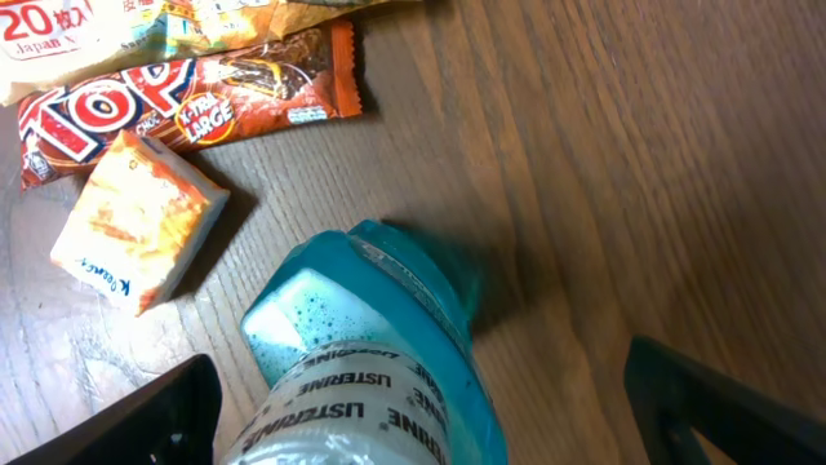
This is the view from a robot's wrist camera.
Query: which direction should the robot hand go, and how much, to face the blue bottle @ <359, 288> straight on
Result: I'd say 1.0cm left and 2.5cm up.
